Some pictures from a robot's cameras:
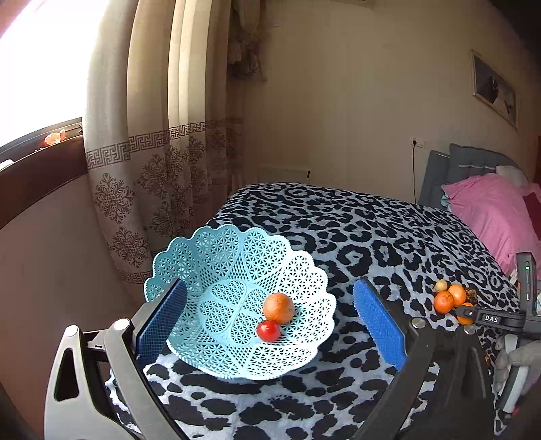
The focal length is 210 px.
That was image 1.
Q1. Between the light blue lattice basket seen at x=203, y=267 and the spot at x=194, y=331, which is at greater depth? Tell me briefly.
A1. The light blue lattice basket seen at x=203, y=267, I'd say.

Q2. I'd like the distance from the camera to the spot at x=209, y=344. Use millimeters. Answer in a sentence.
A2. It's 196 mm away.

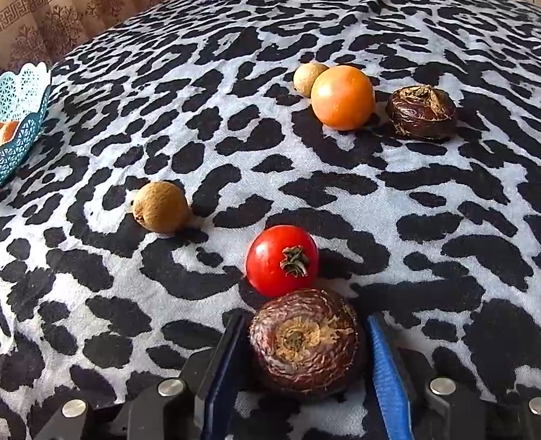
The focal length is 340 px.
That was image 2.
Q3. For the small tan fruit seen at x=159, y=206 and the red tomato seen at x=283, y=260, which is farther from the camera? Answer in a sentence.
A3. The small tan fruit is farther.

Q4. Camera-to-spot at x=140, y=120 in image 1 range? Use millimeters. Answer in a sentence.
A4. I'd estimate 468 mm.

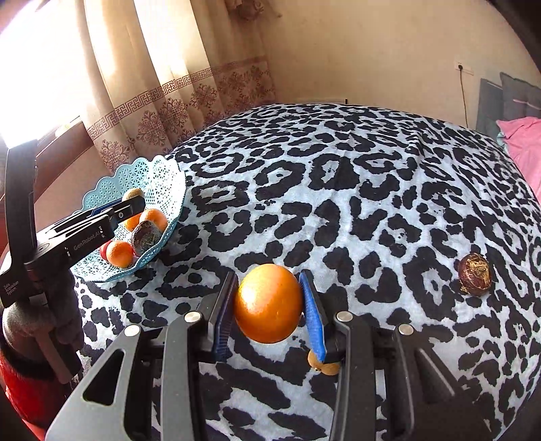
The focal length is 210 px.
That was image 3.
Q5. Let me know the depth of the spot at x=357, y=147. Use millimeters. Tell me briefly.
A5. 287 mm, roughly.

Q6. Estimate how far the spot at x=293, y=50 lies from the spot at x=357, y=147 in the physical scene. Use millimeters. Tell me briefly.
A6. Approximately 1447 mm.

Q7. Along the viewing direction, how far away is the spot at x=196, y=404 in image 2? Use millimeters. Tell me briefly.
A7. 73 mm, roughly.

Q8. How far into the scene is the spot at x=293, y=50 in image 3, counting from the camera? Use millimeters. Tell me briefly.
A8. 1149 mm.

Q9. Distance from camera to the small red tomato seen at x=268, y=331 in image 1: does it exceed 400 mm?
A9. no

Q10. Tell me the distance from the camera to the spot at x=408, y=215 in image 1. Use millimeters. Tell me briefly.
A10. Looks like 500 mm.

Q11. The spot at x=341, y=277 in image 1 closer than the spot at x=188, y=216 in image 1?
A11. yes

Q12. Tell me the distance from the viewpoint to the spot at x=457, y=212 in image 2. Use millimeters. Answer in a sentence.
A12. It's roughly 142 mm from the lens.

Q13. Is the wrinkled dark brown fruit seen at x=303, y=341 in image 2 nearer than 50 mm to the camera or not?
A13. no

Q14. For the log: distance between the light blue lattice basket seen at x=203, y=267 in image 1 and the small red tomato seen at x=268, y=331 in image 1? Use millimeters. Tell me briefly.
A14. Straight line: 127 mm.

